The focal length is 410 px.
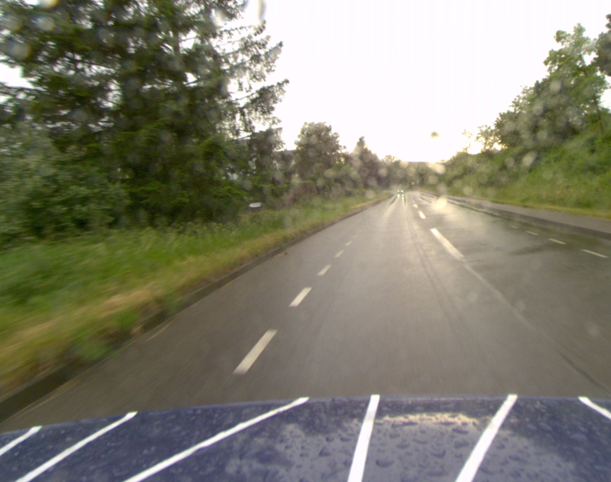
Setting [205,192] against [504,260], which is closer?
[504,260]

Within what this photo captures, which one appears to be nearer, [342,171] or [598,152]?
[598,152]

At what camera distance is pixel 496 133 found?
58.8 metres

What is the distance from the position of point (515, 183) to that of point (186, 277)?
112 feet

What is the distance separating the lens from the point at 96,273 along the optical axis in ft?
20.9

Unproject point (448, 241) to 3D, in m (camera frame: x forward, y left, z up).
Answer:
(11.64, -4.32, -0.02)

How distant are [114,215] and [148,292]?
5339 millimetres

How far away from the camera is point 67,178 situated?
1049 cm

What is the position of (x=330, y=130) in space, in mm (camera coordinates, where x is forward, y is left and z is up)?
(64497, -4507, 17912)

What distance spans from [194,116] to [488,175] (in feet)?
127

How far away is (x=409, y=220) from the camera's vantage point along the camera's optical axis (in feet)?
65.0

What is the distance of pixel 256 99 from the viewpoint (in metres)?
18.2

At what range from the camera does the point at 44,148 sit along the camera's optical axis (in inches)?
393

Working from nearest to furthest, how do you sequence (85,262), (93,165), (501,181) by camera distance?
(85,262) < (93,165) < (501,181)

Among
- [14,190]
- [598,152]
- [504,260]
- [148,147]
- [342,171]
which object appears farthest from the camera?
[342,171]

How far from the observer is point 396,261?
352 inches

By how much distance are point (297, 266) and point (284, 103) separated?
11743mm

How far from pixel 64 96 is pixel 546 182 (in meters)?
25.5

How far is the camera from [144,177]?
13488 mm

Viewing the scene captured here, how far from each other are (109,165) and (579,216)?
1626 cm

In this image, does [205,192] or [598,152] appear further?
[598,152]

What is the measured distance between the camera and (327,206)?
32269 mm

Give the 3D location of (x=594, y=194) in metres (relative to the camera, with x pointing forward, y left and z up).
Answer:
(15.73, -12.64, 1.94)
